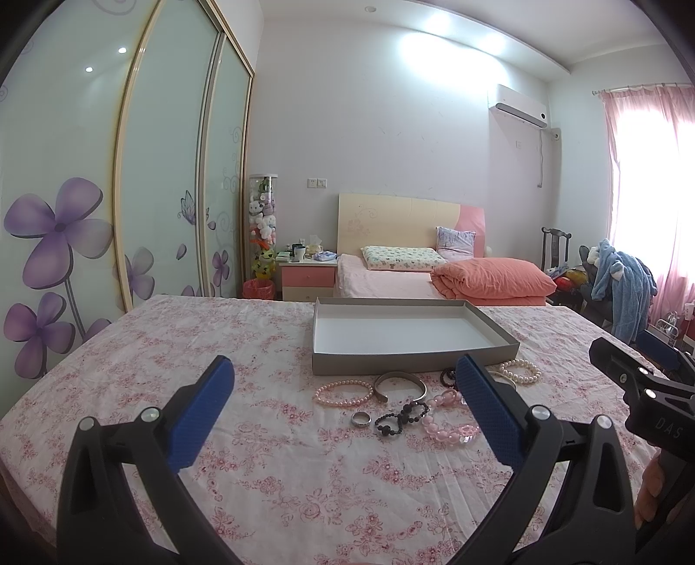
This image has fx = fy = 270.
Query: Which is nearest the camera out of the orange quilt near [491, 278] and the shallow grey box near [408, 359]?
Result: shallow grey box
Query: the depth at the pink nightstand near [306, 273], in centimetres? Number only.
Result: 211.7
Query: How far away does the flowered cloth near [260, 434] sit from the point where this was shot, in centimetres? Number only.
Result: 22.8
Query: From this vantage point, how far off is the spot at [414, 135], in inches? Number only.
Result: 86.0
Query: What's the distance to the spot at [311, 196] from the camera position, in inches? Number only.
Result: 90.0
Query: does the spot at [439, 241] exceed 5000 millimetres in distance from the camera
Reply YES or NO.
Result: NO
